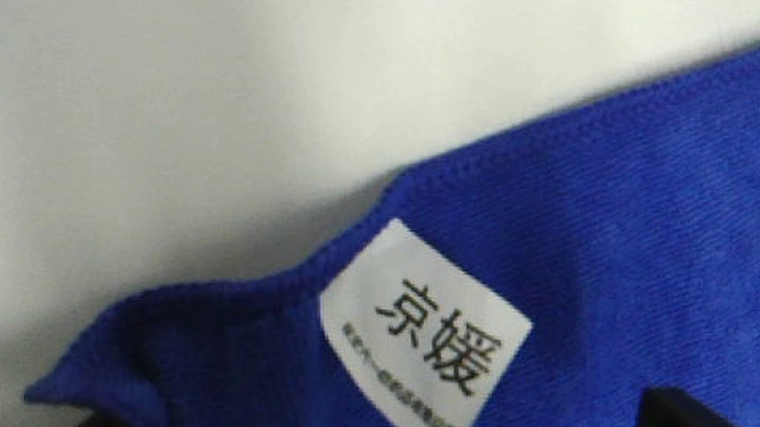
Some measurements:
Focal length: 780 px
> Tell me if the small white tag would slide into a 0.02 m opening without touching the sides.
no
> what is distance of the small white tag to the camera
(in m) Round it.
0.13
